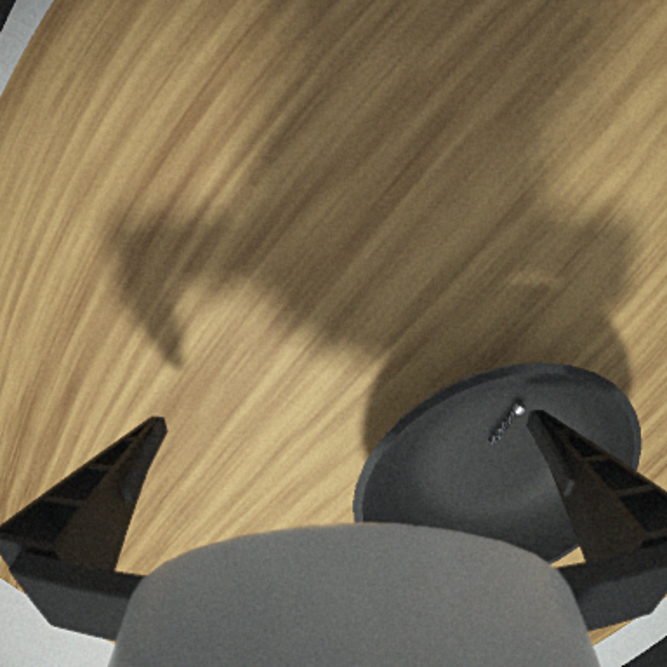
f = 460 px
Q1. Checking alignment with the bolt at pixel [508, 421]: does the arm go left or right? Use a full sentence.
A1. To center on the bolt at pixel [508, 421], the arm must translate right.

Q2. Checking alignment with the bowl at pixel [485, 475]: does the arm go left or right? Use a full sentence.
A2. To center on the bowl at pixel [485, 475], the arm must translate right.

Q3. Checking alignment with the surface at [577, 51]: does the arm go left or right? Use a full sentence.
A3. To center on the surface at [577, 51], the arm must translate right.

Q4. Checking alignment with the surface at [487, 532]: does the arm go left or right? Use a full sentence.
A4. To center on the surface at [487, 532], the arm must translate right.

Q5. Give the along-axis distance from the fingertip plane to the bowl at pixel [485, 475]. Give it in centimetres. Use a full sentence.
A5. The forward distance from the fingertips along the tool axis to the bowl at pixel [485, 475] is 1.7 centimetres.

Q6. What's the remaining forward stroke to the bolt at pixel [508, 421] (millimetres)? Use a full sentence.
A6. The gripper's remaining advance to be level with the bolt at pixel [508, 421] is 13 millimetres.

